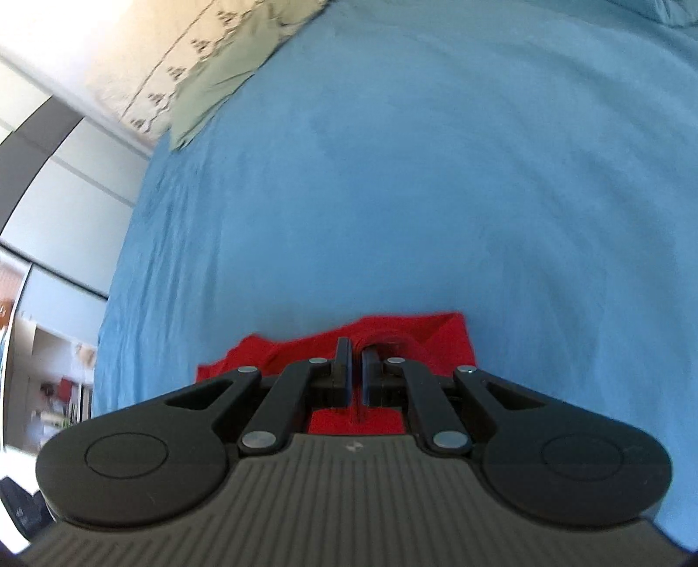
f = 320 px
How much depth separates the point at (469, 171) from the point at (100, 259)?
28.2 inches
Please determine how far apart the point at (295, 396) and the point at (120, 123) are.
62.8 inches
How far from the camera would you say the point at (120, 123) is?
41.0 inches
